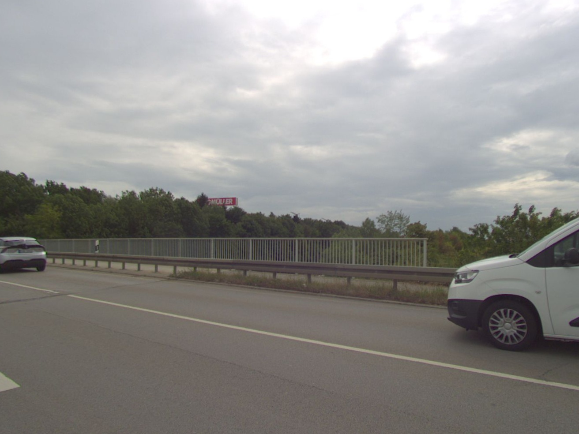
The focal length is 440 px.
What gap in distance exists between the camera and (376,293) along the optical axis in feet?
32.6

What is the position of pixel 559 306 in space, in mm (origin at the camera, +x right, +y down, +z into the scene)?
(3229, 1038, 5170)

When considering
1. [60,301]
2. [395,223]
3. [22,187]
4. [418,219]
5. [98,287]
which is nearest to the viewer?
[60,301]

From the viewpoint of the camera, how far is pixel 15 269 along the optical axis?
1767cm

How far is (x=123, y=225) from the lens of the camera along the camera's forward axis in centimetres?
7118

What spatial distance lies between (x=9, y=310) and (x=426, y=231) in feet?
154

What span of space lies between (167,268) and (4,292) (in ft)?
24.0

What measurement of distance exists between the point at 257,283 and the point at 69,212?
66.0 meters

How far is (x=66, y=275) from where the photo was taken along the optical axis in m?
16.6

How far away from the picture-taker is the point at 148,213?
251ft

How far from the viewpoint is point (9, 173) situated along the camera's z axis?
7327cm

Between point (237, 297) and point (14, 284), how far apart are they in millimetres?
8205

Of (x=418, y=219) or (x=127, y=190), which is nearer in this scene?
(x=418, y=219)

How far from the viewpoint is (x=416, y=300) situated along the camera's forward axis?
30.3 feet

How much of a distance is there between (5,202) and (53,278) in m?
65.4

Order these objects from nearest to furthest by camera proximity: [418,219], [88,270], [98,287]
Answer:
[98,287]
[88,270]
[418,219]

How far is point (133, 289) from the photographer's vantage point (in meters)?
12.1

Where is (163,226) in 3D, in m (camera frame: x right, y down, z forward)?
(-22.87, 1.73, 80.33)

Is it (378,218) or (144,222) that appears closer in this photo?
(378,218)

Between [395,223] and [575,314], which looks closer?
[575,314]

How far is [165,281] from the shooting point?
14.4 meters

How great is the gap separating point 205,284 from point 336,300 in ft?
16.2

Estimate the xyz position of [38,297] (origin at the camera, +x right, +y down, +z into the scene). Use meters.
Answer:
(-6.32, 1.96, 11.15)
